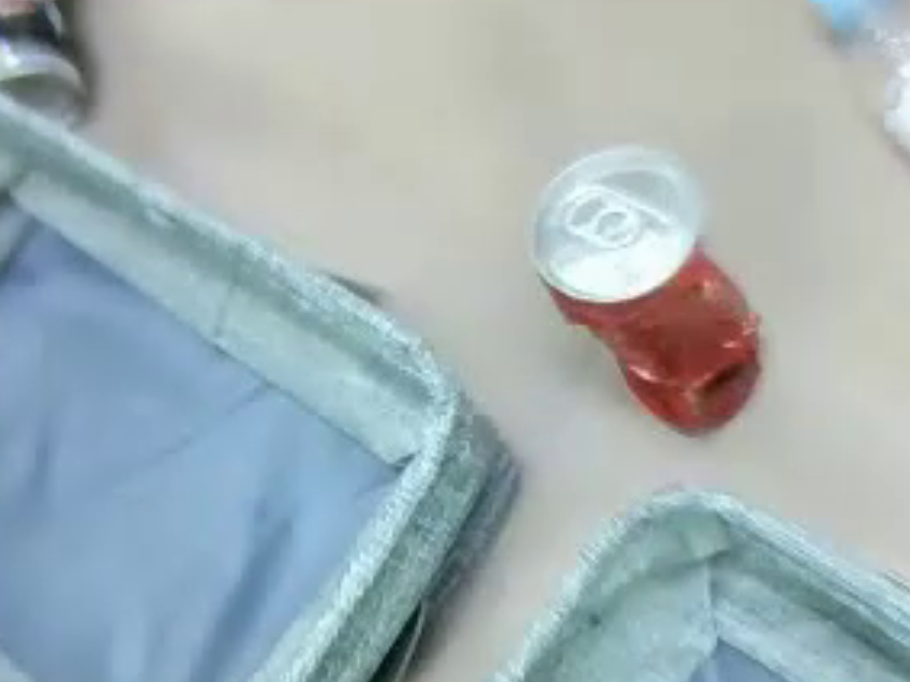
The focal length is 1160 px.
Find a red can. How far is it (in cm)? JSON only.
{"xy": [625, 265], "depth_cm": 32.4}
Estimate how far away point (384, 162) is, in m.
0.49
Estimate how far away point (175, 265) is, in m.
0.46
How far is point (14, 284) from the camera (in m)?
0.50
